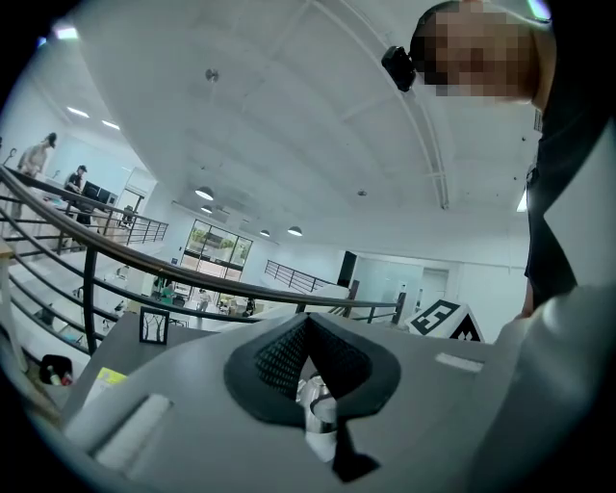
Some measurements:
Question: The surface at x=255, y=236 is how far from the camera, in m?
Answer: 6.85 meters

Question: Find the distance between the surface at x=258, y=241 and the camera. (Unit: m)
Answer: 6.96 meters

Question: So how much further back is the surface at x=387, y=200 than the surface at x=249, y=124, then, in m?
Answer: 1.28 meters

